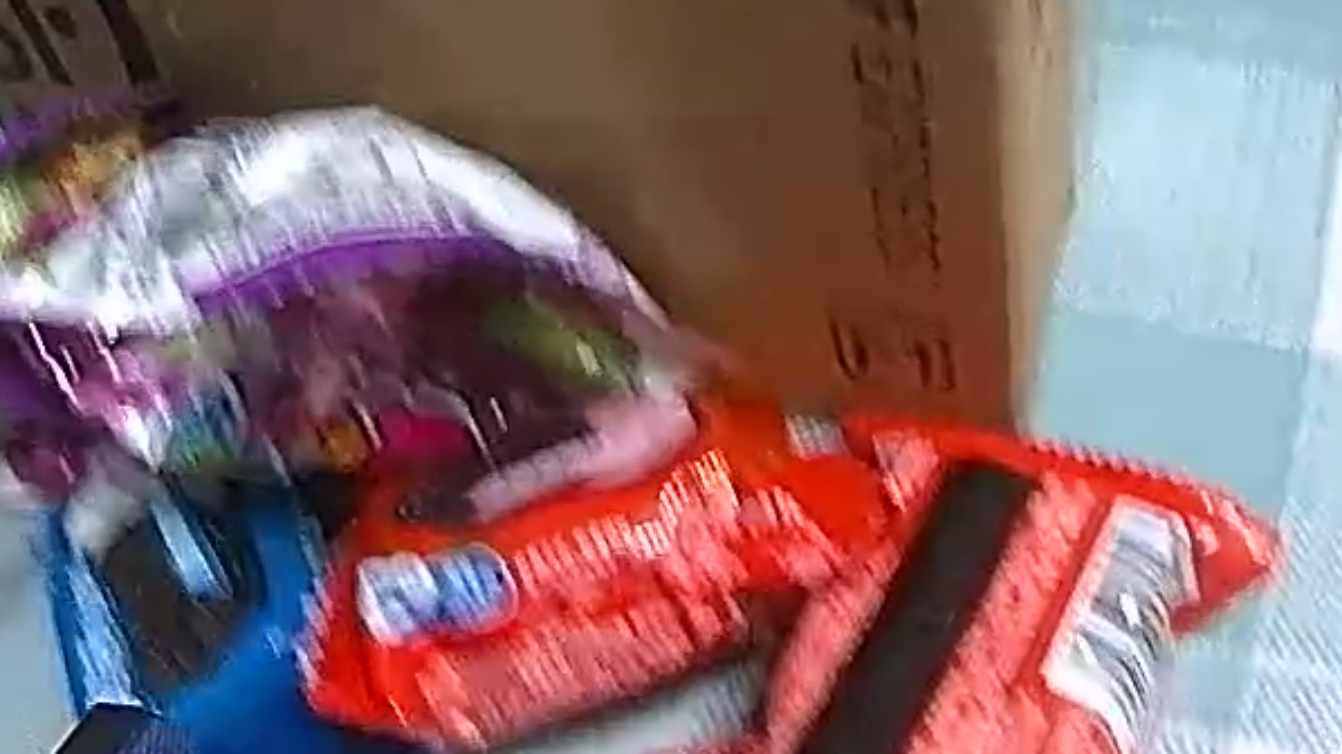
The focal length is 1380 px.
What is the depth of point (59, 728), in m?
0.232
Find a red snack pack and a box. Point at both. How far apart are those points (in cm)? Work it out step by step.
Red snack pack: at (483, 615), depth ≈ 19.1 cm
Box: at (809, 59), depth ≈ 18.6 cm
Offset across the image ≈ 9.0 cm
Depth offset = 19.1 - 18.6 = 0.5 cm
Total distance = √(offset across the image² + depth offset²) = √(9.0² + 0.5²) = 9.0 cm
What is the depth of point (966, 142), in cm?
18.9
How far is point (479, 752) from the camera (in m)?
0.219
